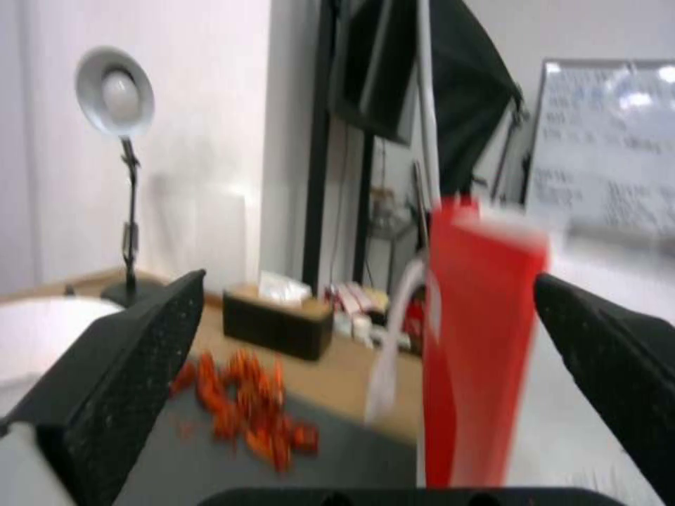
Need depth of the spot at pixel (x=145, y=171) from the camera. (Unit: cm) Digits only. 99
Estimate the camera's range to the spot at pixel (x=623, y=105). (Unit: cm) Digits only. 194
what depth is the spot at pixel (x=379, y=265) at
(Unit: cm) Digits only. 186
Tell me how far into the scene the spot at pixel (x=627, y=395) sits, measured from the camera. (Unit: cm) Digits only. 7
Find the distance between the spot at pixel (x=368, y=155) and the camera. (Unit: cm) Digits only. 137
